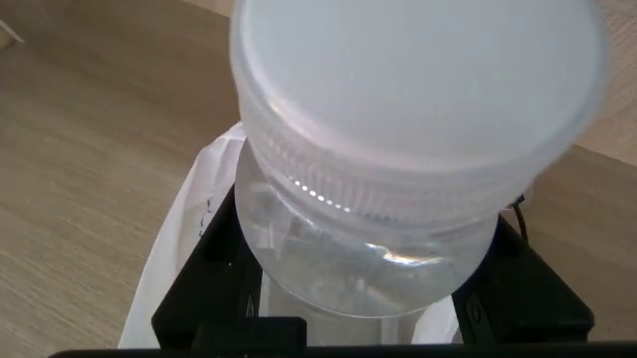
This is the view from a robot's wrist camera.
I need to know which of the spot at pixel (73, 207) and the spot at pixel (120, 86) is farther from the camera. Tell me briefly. I'd go with the spot at pixel (120, 86).
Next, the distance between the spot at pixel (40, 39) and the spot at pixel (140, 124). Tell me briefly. approx 17.7cm
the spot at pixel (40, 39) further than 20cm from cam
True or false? true
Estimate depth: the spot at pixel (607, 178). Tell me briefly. Close to 32.4cm.
